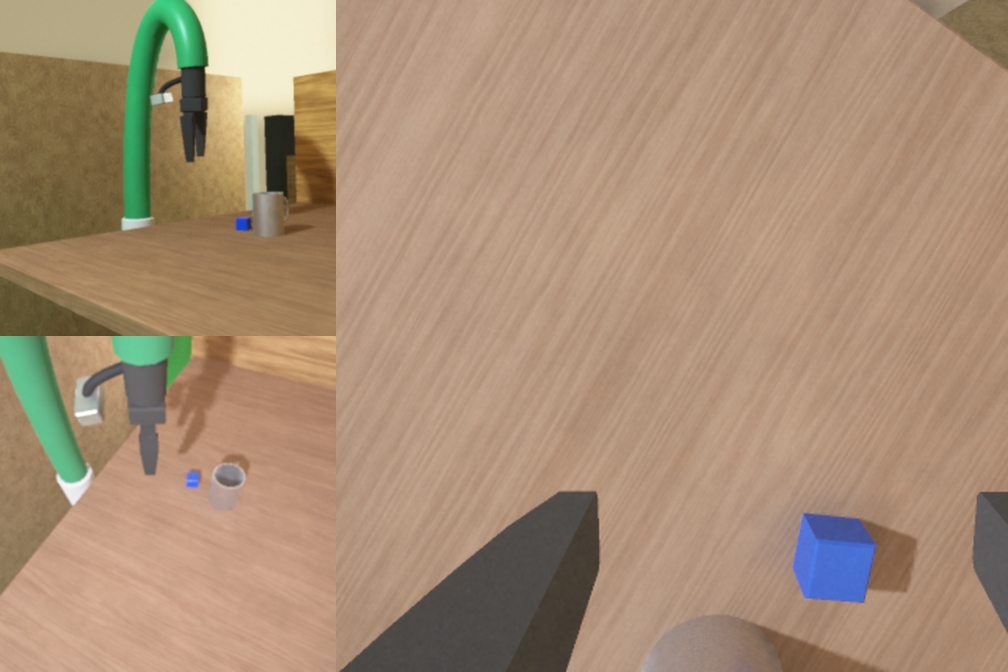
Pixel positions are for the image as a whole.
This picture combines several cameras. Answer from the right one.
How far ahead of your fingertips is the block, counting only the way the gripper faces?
Close to 14.9 centimeters.
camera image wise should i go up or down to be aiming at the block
Nudge it down.
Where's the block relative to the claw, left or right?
It's right for the block.
